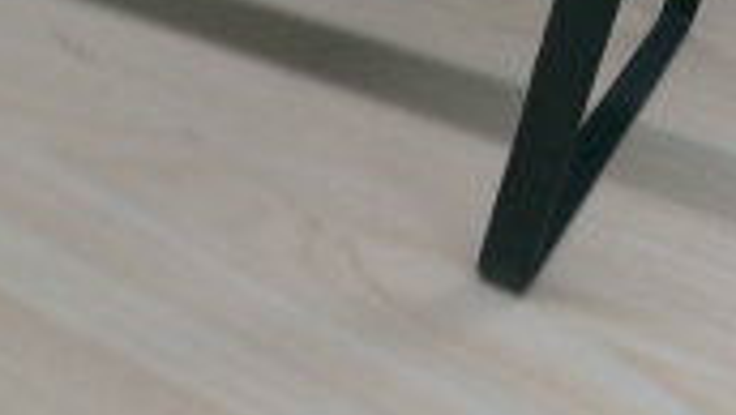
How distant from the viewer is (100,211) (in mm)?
268

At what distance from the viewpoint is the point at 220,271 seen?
254mm

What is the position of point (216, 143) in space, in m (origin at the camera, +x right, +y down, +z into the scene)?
(-0.052, -0.022, 0.313)

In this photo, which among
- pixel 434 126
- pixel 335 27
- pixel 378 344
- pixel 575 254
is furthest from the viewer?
pixel 335 27

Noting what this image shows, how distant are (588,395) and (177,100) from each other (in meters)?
0.178

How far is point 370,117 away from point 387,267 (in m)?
0.091

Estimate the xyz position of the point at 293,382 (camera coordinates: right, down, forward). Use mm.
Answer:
(-19, 42, 223)

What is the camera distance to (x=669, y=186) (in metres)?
0.341

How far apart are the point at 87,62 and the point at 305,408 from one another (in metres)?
0.192

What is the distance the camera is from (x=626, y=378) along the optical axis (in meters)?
0.247

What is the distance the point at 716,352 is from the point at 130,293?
158mm

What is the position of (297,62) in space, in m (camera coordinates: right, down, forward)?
(-0.030, -0.059, 0.380)

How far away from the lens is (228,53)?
1.229ft

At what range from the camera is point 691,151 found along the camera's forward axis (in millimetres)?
366

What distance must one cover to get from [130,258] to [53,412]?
0.198 feet

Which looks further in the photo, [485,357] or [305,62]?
[305,62]

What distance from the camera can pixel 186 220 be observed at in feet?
0.890

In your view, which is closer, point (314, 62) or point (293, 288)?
point (293, 288)

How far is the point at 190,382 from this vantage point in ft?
0.709

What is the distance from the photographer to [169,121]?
31.9 centimetres

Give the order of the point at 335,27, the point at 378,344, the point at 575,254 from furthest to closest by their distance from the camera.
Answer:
the point at 335,27 > the point at 575,254 > the point at 378,344

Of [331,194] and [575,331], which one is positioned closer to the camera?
[575,331]
